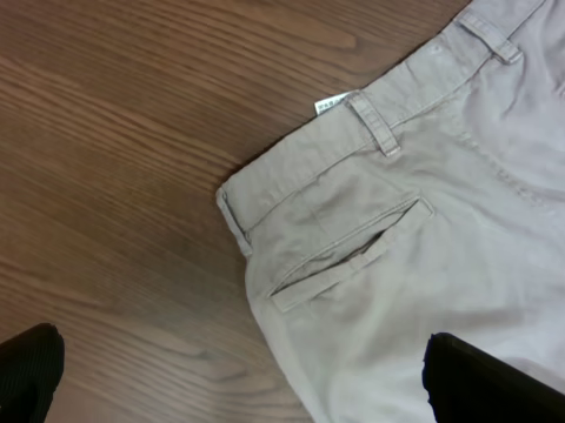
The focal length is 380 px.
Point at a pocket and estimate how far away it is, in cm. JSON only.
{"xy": [400, 221], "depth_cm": 30.4}
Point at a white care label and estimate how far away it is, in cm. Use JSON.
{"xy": [327, 103], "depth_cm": 30.2}
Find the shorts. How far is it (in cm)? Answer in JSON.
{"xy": [424, 215], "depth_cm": 30.3}
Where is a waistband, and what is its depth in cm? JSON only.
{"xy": [411, 88], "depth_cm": 29.5}
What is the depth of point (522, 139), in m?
0.292
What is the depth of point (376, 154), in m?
0.302
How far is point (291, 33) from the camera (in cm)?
29.9
